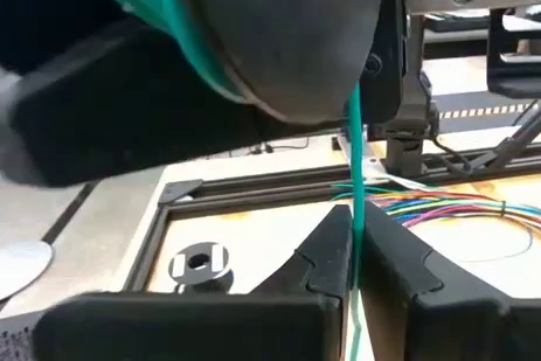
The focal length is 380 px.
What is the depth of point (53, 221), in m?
1.860
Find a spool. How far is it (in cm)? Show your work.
Location: (202, 273)
Edge pixels: (168, 267), (229, 267)
Size in pixels = 229 - 168 = 61 px
Physical size ≈ 7.0 cm
Distance = focal length × physical size / size in pixels = 380 × 7.0 / 61 = 43.6 cm
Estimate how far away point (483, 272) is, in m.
0.425
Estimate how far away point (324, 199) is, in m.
0.569
